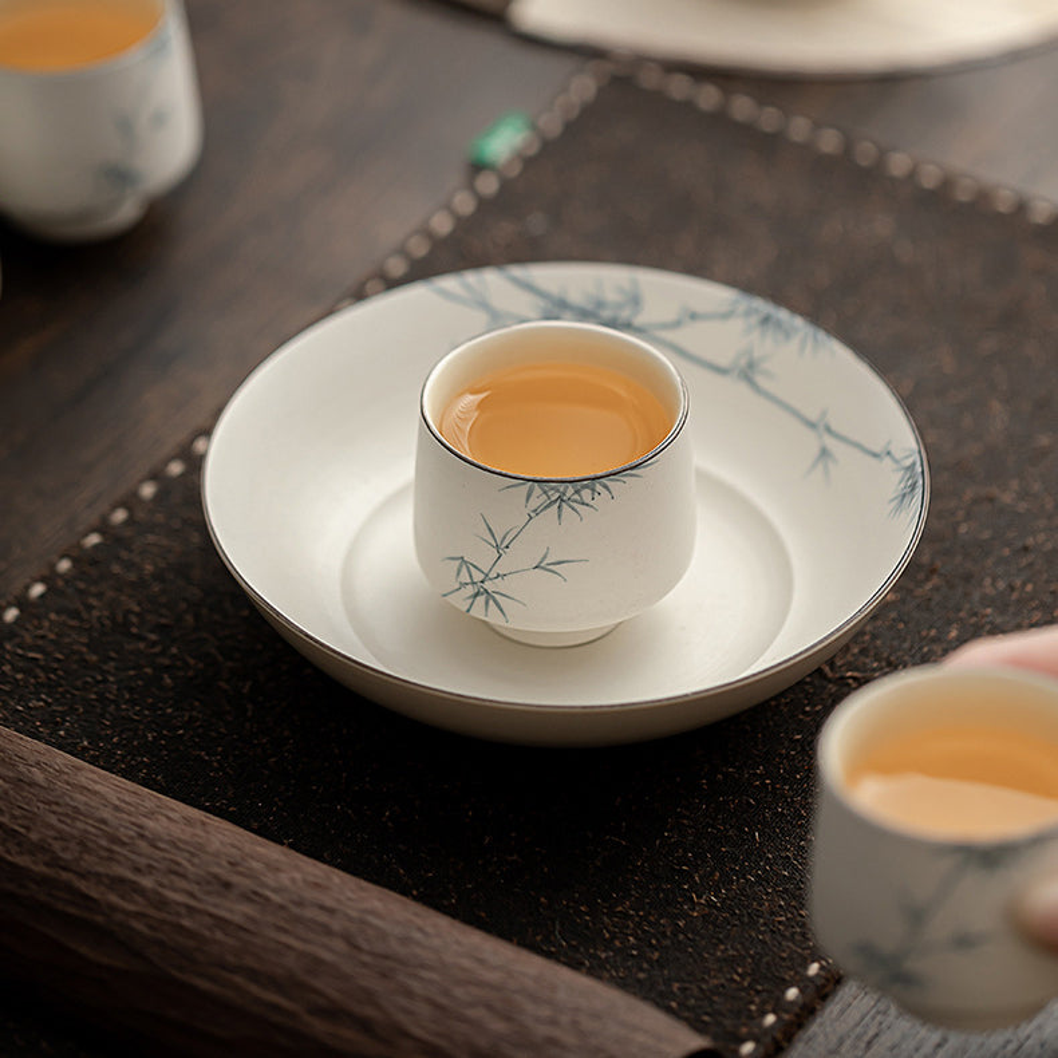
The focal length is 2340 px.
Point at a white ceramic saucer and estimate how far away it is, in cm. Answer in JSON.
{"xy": [652, 671], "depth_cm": 48.8}
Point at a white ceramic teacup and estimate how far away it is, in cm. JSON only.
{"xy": [559, 518], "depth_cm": 46.0}
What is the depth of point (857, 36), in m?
0.712
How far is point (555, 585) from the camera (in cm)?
46.8
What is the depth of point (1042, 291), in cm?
60.6
